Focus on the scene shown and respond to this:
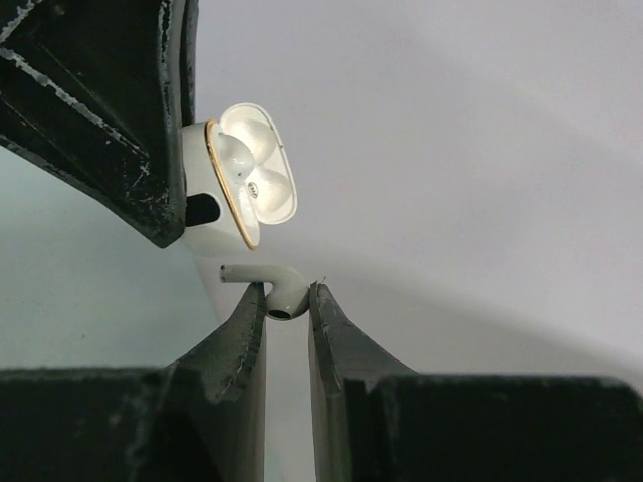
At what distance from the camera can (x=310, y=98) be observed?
618 mm

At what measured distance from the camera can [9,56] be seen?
110 mm

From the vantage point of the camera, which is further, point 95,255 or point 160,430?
point 95,255

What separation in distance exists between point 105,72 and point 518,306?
22.39 inches

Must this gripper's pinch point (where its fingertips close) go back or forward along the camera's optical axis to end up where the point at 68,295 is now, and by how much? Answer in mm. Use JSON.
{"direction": "forward", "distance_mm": 289}

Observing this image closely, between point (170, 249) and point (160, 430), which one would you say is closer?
point (160, 430)

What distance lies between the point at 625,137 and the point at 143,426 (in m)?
0.64

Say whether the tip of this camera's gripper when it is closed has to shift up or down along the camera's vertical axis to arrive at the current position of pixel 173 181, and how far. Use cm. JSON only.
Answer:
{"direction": "up", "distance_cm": 3.8}

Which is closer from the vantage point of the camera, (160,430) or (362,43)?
(160,430)

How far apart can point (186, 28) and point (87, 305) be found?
0.40 m

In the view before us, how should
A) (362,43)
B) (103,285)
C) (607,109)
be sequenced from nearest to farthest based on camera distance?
(103,285) → (607,109) → (362,43)

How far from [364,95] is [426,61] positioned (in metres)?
0.09

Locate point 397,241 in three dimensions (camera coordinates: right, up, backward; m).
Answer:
(0.103, -0.001, -0.604)

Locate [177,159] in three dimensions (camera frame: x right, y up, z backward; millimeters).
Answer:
(-48, 27, -140)

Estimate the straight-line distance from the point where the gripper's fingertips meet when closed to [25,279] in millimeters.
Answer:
376

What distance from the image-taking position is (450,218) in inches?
23.03

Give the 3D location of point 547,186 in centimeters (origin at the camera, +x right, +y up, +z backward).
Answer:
(27.9, 6.8, -55.6)

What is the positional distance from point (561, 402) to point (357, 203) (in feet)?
1.91

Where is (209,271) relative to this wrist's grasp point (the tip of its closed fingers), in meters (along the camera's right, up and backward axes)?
(-0.166, -0.031, -0.523)

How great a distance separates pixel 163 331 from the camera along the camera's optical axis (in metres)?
0.55

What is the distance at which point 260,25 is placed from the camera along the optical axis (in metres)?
0.63

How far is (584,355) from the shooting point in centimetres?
56.1

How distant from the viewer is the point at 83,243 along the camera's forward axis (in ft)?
1.59

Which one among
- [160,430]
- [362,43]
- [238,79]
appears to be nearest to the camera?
[160,430]

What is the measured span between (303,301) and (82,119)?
8.8cm

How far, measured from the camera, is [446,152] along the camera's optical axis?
581 mm

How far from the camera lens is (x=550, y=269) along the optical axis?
0.56 m
